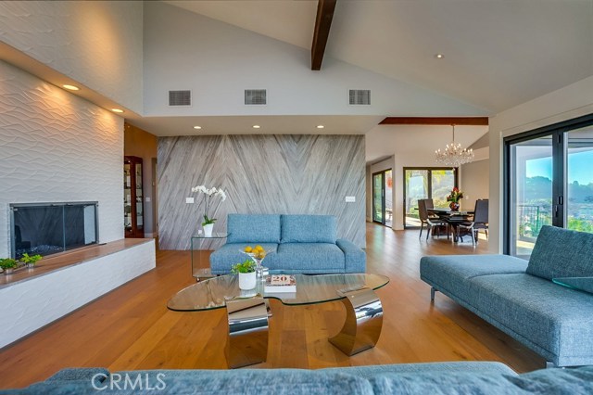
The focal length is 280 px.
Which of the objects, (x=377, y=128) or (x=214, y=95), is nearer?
(x=214, y=95)

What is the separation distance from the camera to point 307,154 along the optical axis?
577 centimetres

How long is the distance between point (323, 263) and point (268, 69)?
3.10 m

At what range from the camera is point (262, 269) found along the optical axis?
8.15ft

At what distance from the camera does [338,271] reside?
355cm

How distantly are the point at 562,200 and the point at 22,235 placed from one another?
248 inches

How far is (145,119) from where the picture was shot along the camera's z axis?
451 centimetres

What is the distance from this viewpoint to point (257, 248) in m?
2.48

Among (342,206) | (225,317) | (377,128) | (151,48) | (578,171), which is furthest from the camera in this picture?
(377,128)

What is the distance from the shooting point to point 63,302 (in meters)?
2.69

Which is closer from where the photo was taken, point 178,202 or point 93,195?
point 93,195

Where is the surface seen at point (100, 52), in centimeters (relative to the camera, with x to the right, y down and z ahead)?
(-250, -185, 352)

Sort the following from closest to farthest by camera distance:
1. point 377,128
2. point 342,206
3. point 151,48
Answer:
point 151,48 → point 342,206 → point 377,128

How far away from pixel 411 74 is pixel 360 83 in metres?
0.75

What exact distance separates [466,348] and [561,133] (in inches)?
125

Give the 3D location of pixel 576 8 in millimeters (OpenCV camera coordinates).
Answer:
(2460, -1655, 2424)

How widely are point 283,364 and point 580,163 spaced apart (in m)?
4.16

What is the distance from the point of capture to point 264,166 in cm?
577

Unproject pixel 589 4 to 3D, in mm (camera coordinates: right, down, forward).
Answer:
(2499, -1646, 2354)

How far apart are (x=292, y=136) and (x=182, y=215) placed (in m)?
2.87

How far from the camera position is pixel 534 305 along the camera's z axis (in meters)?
1.83

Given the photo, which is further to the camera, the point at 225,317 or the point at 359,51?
the point at 359,51

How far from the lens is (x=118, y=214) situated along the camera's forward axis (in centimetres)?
438
